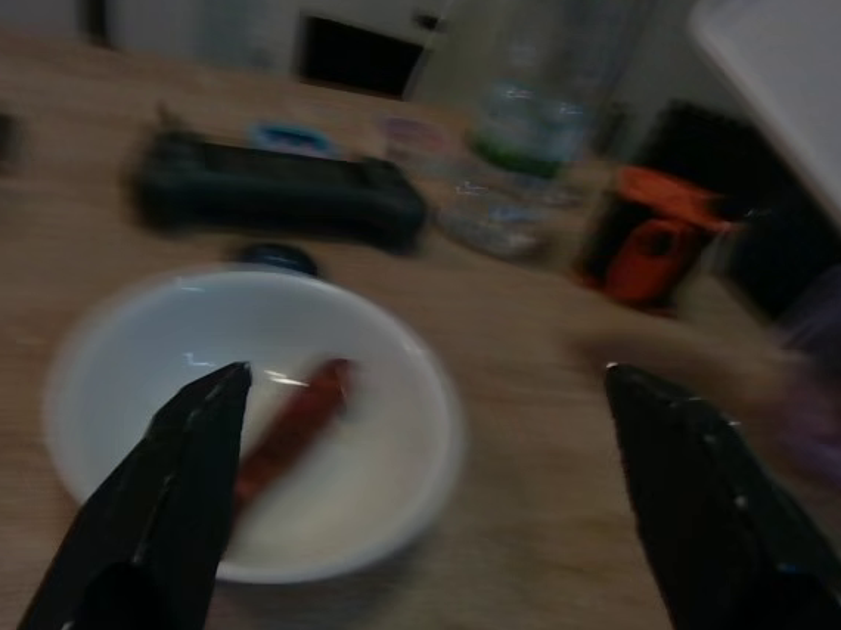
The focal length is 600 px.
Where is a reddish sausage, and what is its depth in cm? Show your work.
Location: (291, 431)
Opposite edges: (270, 422), (305, 454)
Size in the image = sqrt((305 - 270)^2 + (454 - 422)^2) = 47 px
Physical size ≈ 2.0 cm
Depth = focal length * physical size / size in the image = 600 * 2.0 / 47 = 25.5 cm
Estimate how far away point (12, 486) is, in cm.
22.7
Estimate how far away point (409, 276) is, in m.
0.404
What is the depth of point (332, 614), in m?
0.220
